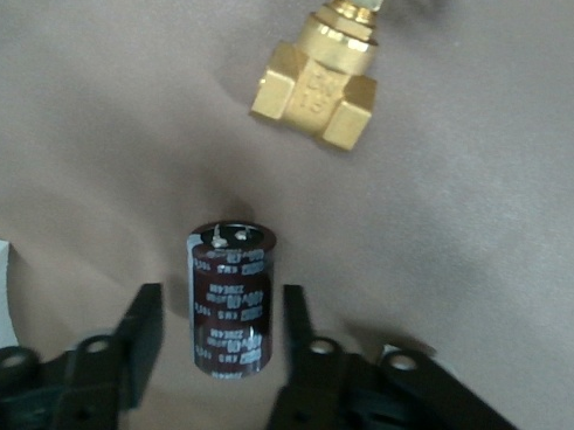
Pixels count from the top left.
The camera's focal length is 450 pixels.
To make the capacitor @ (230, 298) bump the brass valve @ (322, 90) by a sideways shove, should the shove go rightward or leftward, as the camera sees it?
rightward
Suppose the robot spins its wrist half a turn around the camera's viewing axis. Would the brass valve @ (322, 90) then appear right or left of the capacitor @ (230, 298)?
left
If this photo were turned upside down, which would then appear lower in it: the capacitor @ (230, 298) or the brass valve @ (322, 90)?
the brass valve
